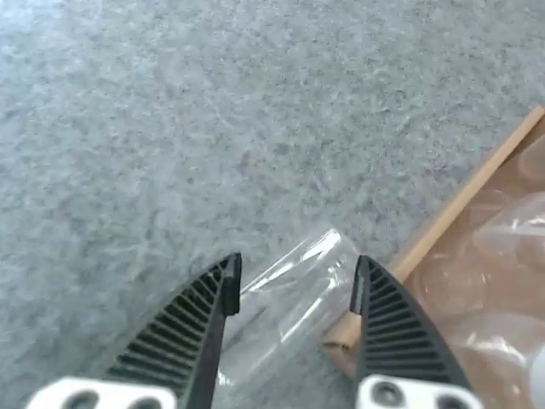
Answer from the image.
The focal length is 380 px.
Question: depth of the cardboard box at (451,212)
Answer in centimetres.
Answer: 20.5

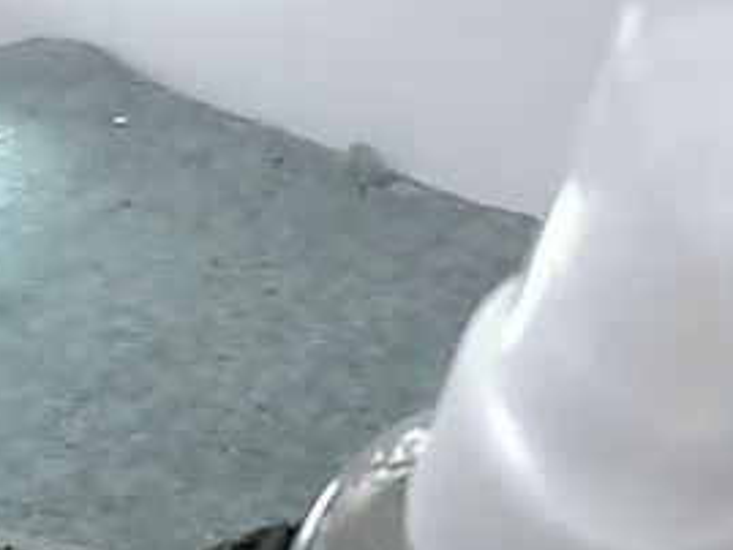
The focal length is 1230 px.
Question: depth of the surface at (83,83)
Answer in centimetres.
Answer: 77.8

